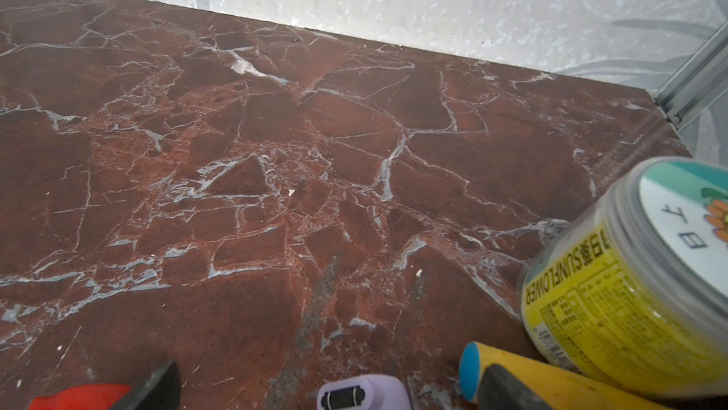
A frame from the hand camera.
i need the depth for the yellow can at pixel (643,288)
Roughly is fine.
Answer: 117 mm
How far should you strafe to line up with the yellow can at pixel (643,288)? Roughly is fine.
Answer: 122 mm right
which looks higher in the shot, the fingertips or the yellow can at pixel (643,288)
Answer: the yellow can at pixel (643,288)
